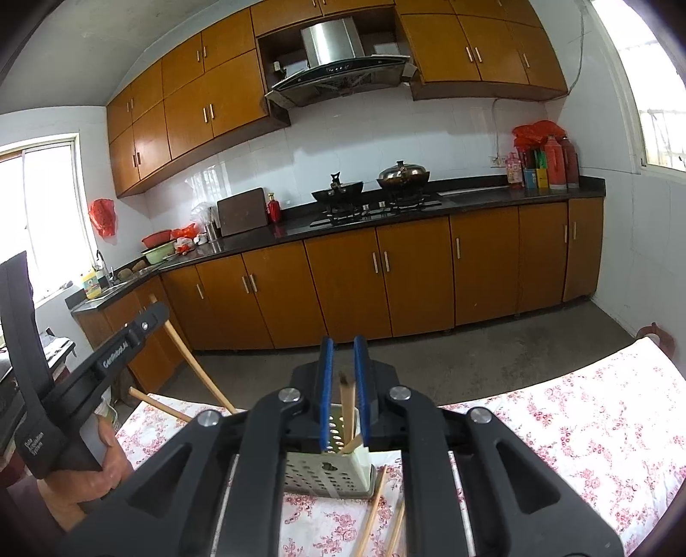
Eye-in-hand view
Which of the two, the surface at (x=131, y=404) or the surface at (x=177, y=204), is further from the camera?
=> The surface at (x=177, y=204)
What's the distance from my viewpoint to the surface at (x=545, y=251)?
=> About 1.16 m
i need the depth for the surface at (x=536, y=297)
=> About 1.27 m
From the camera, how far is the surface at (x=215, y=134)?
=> About 1.33 m
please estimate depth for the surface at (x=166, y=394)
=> About 1.34 m
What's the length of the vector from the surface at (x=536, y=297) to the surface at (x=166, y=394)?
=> About 2.44 m
